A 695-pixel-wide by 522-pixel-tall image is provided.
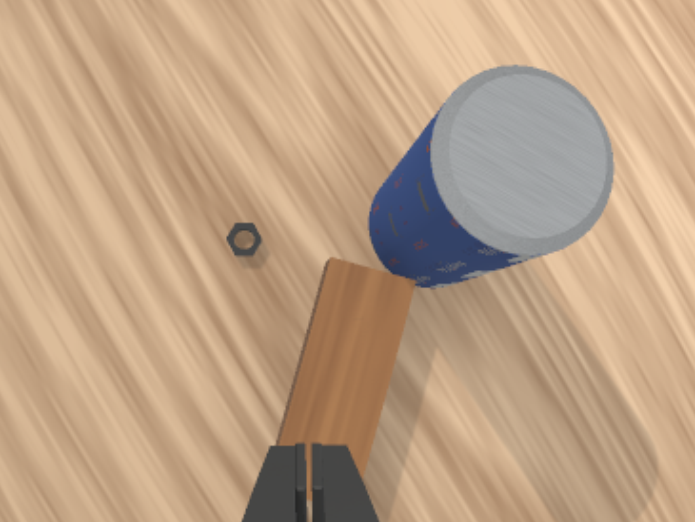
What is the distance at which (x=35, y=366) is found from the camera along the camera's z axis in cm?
32.1

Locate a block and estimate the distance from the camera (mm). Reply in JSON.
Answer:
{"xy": [347, 361], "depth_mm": 308}

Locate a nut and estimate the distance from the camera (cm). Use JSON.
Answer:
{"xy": [244, 227], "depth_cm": 32.9}

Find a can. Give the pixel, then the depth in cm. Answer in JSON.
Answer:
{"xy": [494, 180], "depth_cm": 21.0}

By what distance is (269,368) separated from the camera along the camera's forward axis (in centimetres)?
33.1

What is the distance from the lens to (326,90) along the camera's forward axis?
34.6cm

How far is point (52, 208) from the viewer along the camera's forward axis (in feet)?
1.076
